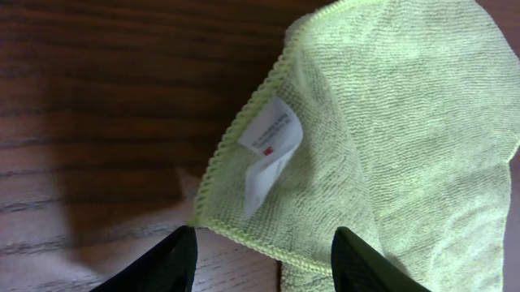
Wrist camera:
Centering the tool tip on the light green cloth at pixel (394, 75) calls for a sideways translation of 3.0 inches to the right.
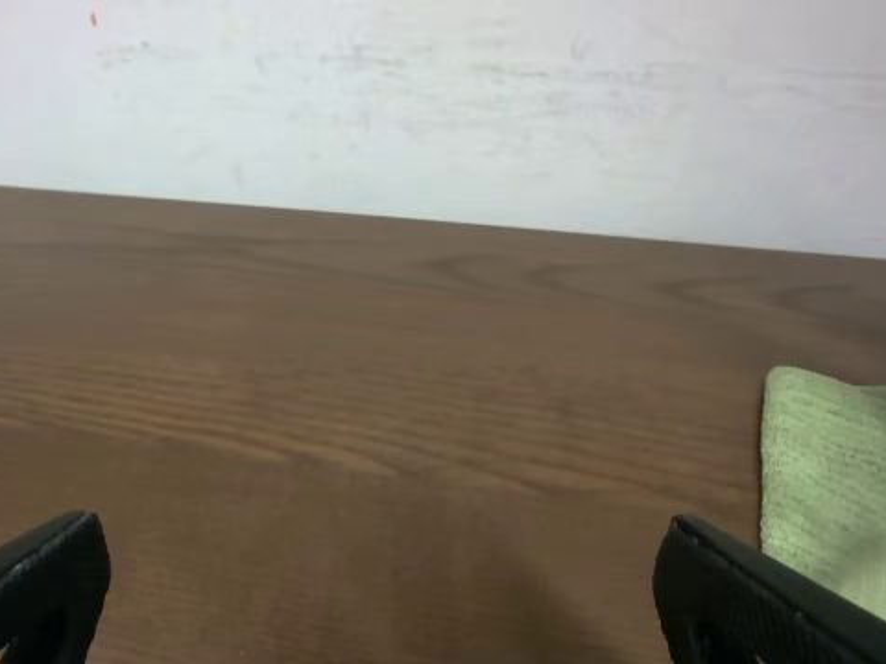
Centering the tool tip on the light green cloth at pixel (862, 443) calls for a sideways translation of 11.3 inches to the right.
